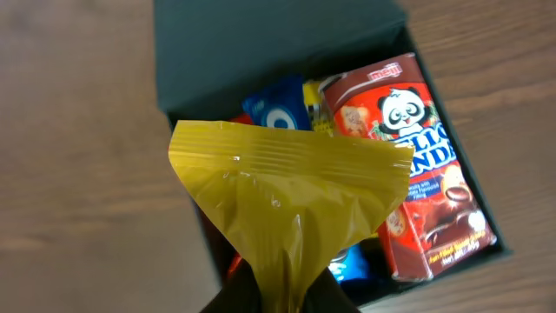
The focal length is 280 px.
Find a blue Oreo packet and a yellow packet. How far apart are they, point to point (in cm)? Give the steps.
Blue Oreo packet: at (274, 109), depth ≈ 22.9 cm
Yellow packet: at (294, 203), depth ≈ 7.8 cm
Difference across the image ≈ 5.2 cm
Depth difference = 22.9 − 7.8 = 15.1 cm
Straight-line distance = √(difference across the image² + depth difference²) = √(5.2² + 15.1²) = 16.0 cm
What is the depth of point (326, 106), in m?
0.211
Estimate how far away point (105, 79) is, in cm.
30.3
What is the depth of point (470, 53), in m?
0.284
